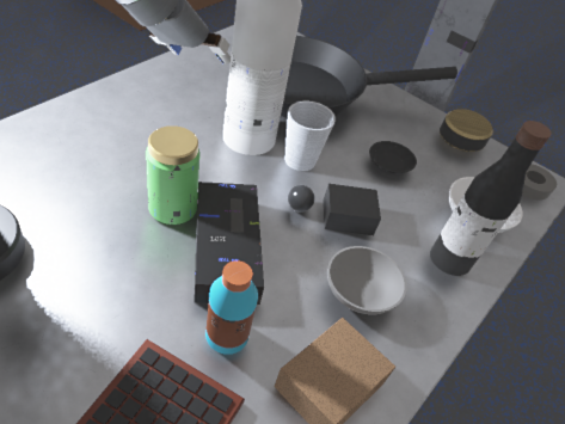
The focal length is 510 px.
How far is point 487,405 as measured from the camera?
155.3 centimetres

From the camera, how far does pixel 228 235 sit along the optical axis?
65.9cm

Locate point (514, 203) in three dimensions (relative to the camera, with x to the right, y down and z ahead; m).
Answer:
(0.275, -0.009, 0.632)

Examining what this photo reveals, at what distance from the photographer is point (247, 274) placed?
51.6 centimetres

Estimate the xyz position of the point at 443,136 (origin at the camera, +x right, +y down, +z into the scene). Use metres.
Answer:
(0.286, -0.133, 0.942)

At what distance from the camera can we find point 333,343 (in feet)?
1.866

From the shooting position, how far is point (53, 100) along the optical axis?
849 millimetres

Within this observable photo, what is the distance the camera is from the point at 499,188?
0.622 metres

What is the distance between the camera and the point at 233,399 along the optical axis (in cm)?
53.7

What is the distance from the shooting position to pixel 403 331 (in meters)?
0.650

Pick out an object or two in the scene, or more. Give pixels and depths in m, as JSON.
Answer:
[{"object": "bowl", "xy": [366, 280], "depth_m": 0.692}, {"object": "bottle", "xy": [487, 203], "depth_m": 0.634}]

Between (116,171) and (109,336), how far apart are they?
279 mm

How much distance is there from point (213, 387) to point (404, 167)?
1.649 ft
